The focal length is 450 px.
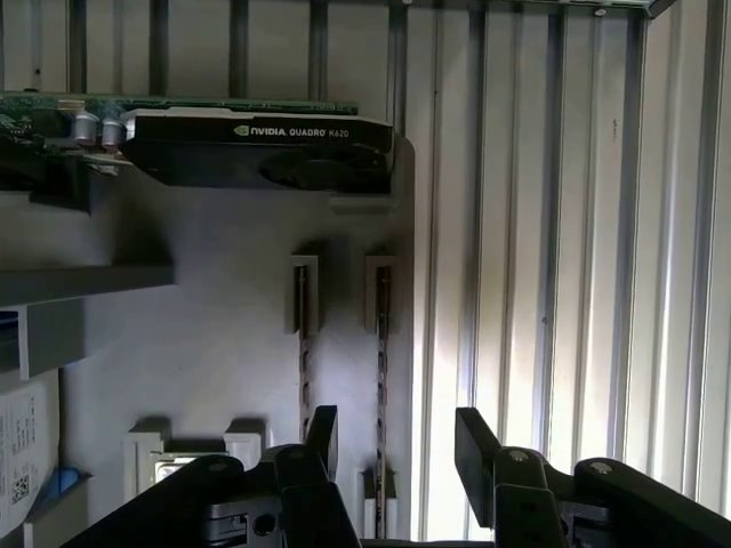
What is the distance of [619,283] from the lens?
229 millimetres

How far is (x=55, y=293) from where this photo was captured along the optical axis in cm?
13.6

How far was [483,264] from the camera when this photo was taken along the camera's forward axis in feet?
0.741

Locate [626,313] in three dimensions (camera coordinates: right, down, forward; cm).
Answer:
(13.4, 1.8, 23.1)

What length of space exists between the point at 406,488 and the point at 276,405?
7.8 cm

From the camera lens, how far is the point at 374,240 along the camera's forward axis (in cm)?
22.0

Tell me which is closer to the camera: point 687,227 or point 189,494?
point 189,494

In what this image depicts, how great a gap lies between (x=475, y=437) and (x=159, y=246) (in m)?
0.171

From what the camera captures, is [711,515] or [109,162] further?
[109,162]

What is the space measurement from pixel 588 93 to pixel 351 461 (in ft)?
0.719

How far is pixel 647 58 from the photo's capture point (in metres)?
0.224

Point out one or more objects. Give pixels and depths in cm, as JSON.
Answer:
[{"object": "grey holder", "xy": [143, 459], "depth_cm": 21.3}, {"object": "ram", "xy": [380, 341], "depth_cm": 20.6}]

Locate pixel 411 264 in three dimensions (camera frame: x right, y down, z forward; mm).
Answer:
(22, -7, 222)

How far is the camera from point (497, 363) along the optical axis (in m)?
0.229

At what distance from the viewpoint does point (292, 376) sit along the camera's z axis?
22.2cm

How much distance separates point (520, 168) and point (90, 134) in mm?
185

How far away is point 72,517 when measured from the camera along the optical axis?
21.0 cm

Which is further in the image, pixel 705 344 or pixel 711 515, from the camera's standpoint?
pixel 705 344
